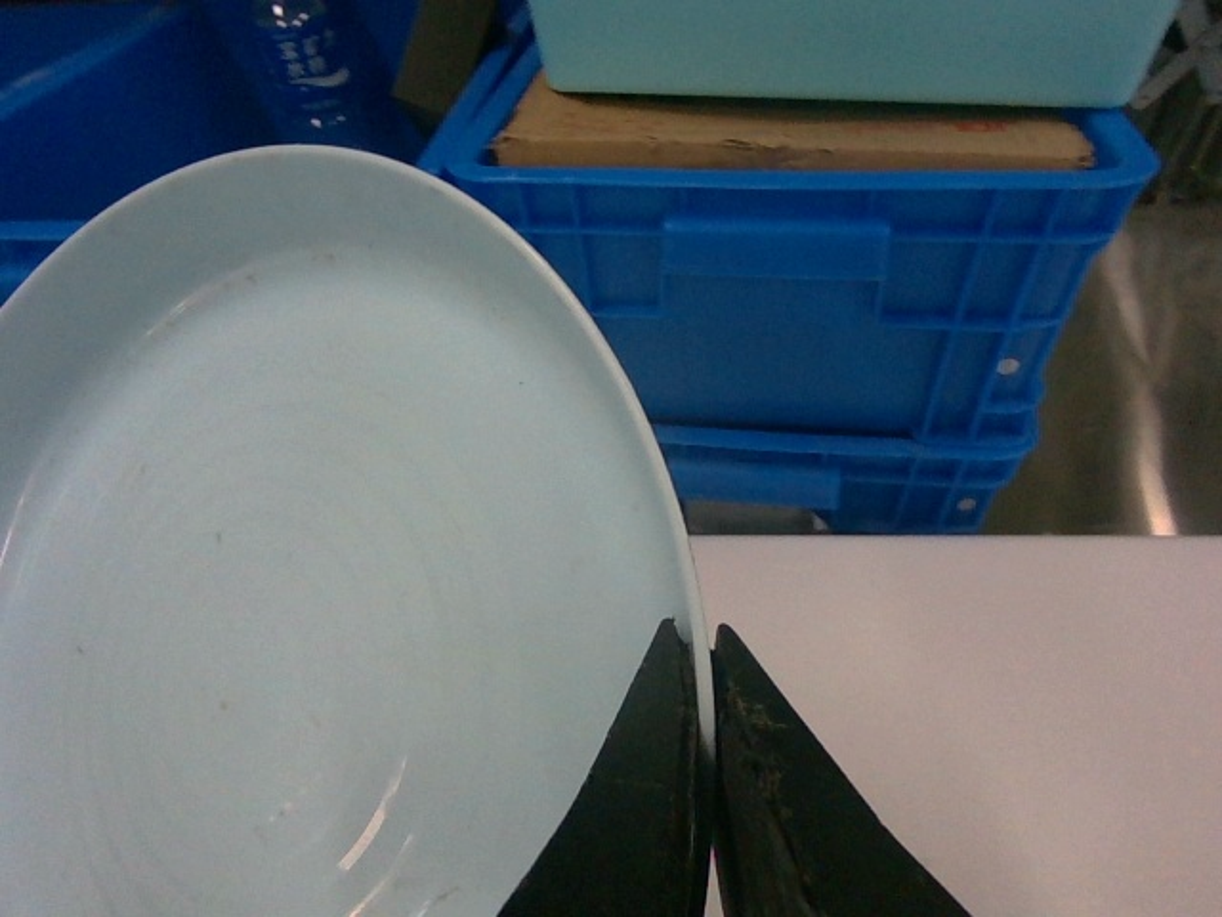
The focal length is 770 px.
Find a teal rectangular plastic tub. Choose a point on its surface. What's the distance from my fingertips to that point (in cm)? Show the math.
Where the fingertips would meet: at (690, 650), depth ~ 10.1 cm
Teal rectangular plastic tub: at (999, 52), depth ~ 35.3 cm
Ahead = object depth - fingertip depth = 35.3 - 10.1 = 25.2 cm
Right of the fingertips ~ 16.6 cm
Down from the fingertips ~ -22.1 cm
Straight-line distance = sqrt(ahead**2 + right**2 + down**2) = sqrt(25.2**2 + 16.6**2 + (-22.1)**2) = 37.4 cm
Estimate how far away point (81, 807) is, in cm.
13.5
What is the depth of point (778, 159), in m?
0.361
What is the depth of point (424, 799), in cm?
11.5
